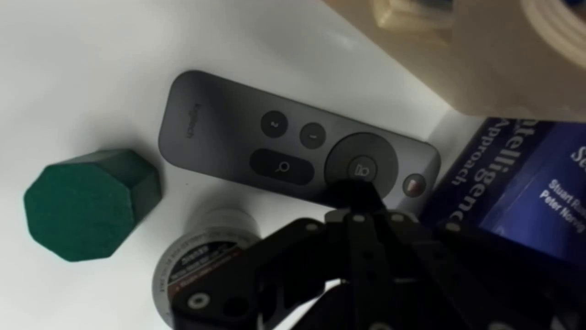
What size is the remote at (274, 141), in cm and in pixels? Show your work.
Physical size ≈ 14.3 cm
Edge pixels: (164, 112), (434, 184)
Apparent size = sqrt((434 - 164)^2 + (184 - 112)^2) = 279 px
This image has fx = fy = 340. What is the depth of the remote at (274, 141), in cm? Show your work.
Depth = focal length * physical size / apparent size = 340 * 14.3 / 279 = 17.4 cm
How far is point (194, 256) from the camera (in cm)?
12.8
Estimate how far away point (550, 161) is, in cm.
14.5
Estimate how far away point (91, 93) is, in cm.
15.5
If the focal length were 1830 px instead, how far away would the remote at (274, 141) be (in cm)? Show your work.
Depth = focal length * physical size / apparent size = 1830 * 14.3 / 279 = 93.8 cm
